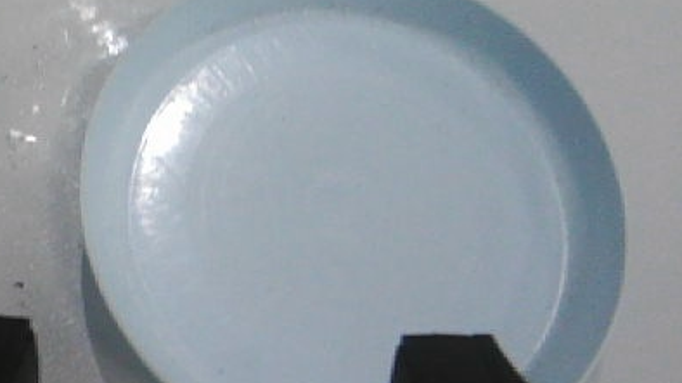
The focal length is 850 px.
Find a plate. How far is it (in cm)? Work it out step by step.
Position in the image: (336, 163)
Edge pixels: (109, 305), (589, 112)
Size in pixels = sqrt((589 - 109)**2 + (305 - 112)**2) = 517 px
Real size ~ 18.3 cm
Depth = focal length * real size / size in pixels = 850 * 18.3 / 517 = 30.1 cm
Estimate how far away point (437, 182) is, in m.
0.310
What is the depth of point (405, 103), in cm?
32.5
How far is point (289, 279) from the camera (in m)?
0.288
